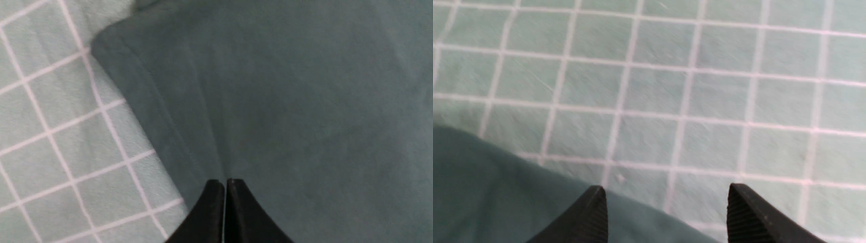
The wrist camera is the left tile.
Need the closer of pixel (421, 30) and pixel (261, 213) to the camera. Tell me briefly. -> Pixel (261, 213), I think.
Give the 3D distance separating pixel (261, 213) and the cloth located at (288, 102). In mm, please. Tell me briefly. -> About 110 millimeters apart.
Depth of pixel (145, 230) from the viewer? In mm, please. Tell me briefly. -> Estimated at 221 millimeters.
